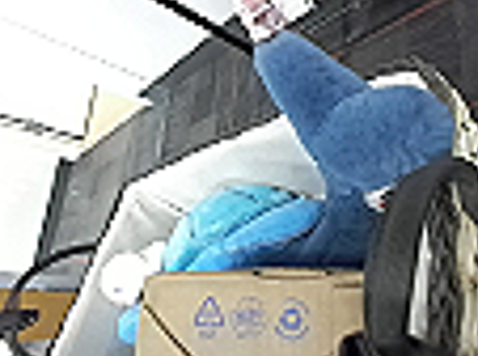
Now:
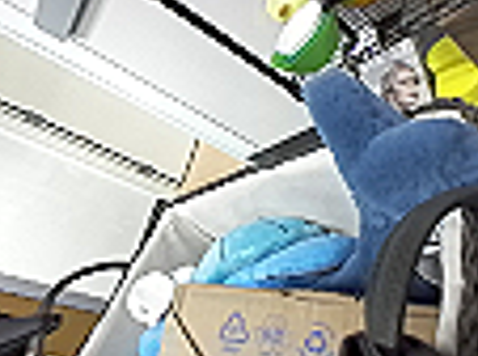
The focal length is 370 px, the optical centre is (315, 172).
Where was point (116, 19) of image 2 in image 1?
out of view
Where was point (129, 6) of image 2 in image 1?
out of view
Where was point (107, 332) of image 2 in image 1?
moved
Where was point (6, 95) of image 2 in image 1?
out of view
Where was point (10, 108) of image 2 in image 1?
out of view
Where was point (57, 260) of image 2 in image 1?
out of view
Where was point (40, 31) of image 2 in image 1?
out of view
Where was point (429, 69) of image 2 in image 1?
out of view
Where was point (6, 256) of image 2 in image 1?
out of view
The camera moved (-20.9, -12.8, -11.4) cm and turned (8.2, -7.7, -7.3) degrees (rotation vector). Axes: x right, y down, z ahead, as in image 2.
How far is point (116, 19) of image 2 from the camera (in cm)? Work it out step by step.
In image 1: out of view, so can't triangulate
Depth by eye ≈ 138.8 cm
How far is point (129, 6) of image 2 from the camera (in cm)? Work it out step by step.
In image 1: out of view, so can't triangulate
Depth by eye ≈ 132.1 cm
